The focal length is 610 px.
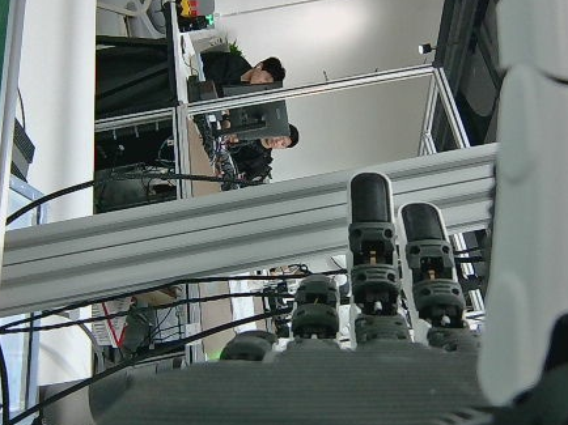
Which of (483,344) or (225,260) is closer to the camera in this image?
(483,344)

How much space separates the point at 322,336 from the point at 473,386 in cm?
13.1

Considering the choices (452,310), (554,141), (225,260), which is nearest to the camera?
(554,141)

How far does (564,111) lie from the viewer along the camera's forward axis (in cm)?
6.9

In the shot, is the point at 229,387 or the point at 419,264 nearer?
the point at 229,387

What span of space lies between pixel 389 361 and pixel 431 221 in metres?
0.146

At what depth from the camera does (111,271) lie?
46.8 cm

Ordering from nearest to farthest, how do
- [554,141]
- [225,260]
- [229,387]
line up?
[554,141]
[229,387]
[225,260]

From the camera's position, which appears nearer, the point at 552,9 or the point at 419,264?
the point at 552,9

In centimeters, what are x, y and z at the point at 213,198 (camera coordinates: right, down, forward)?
(-5.5, -1.2, 48.4)

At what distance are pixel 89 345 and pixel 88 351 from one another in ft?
0.042

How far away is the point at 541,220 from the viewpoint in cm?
7.0

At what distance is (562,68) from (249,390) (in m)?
0.061

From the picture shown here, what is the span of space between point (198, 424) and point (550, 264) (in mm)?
50

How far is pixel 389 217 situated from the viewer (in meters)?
0.229

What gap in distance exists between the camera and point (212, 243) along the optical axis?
0.469 meters

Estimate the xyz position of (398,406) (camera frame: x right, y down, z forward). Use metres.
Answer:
(0.016, 0.027, 0.086)

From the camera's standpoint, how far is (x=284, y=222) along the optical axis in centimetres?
46.7

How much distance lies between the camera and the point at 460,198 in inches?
18.14

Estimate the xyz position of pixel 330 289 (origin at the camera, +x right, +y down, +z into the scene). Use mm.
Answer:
(17, 29, 228)

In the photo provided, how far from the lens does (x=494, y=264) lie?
3.06 inches

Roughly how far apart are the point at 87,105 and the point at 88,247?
0.962m

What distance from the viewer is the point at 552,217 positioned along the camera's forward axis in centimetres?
6.9
